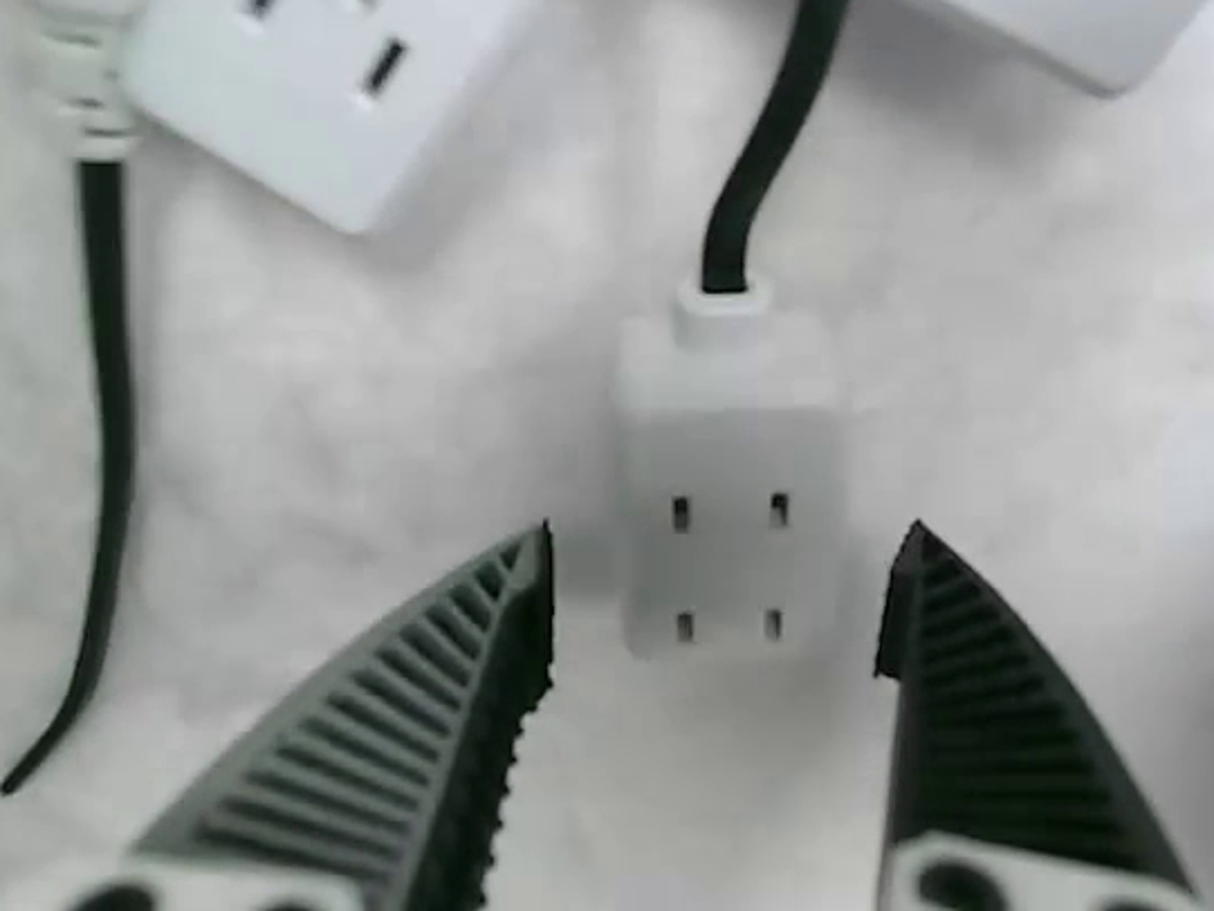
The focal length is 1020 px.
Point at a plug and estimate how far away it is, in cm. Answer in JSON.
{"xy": [732, 393], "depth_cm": 10.3}
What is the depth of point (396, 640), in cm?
10.6
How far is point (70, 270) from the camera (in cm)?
12.2
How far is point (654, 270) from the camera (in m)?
0.125
